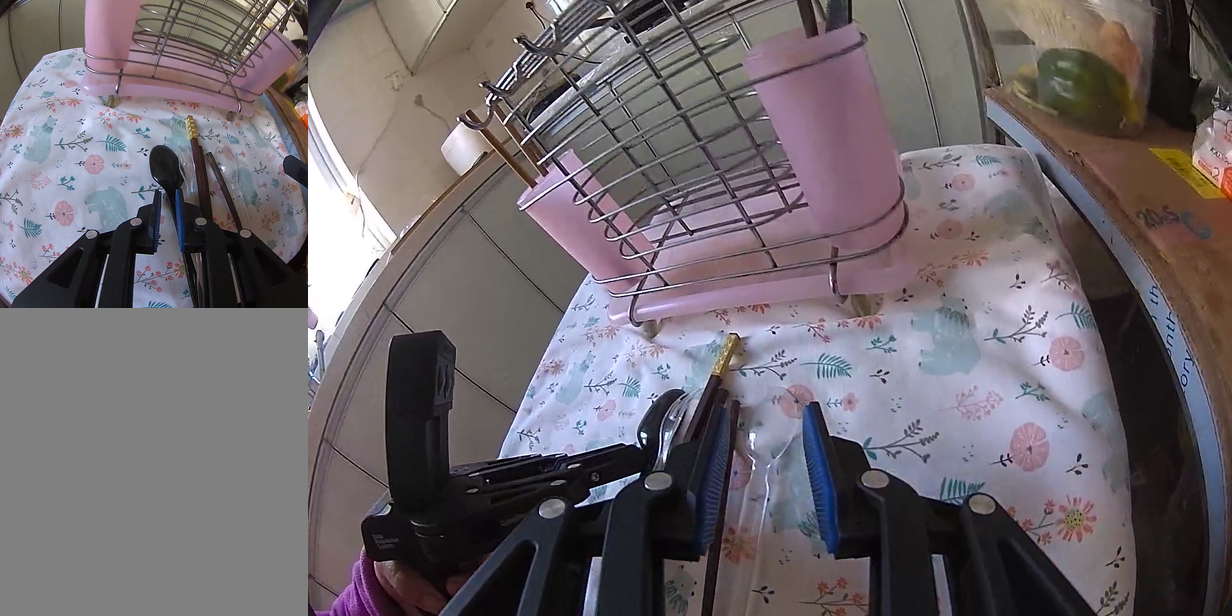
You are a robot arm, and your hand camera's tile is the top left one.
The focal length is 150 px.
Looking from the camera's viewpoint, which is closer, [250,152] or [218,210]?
[218,210]

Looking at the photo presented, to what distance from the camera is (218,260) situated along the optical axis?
4.6 cm

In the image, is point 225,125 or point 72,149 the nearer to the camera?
point 72,149

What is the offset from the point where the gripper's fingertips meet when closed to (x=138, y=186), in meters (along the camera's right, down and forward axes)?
(-0.027, -0.006, 0.006)

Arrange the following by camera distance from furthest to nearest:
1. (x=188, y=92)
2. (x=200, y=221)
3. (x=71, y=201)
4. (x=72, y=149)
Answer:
(x=188, y=92), (x=72, y=149), (x=71, y=201), (x=200, y=221)

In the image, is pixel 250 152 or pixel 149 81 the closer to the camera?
pixel 149 81

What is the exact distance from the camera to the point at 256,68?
5.32 inches

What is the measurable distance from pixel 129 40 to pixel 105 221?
0.176 metres

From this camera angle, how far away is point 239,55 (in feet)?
1.218

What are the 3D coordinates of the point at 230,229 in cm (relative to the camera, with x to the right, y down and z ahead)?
(8.3, 8.4, 12.8)

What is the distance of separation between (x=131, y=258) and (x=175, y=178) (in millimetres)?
90

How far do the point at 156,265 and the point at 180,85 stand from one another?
196 mm

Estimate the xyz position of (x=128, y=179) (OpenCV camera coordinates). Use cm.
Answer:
(-2.4, 2.4, 13.6)

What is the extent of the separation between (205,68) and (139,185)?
20.3cm

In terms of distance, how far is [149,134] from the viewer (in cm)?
16.2

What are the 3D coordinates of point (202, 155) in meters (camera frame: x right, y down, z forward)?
(0.053, 0.001, 0.155)

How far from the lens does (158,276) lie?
9.6 centimetres

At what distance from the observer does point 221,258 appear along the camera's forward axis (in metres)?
0.047

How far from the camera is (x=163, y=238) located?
11.6 cm

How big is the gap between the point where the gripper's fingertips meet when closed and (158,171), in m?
0.024

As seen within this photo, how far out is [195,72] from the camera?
0.186 meters

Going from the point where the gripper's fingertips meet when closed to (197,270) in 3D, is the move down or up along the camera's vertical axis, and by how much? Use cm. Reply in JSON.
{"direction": "down", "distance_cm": 7.0}

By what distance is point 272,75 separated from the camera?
13.0 cm

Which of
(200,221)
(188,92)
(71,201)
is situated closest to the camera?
(200,221)

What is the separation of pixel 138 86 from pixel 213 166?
0.126m

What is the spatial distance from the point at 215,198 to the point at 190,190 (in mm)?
33

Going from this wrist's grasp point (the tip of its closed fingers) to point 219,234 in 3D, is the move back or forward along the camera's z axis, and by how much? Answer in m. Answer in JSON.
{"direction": "back", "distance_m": 0.067}
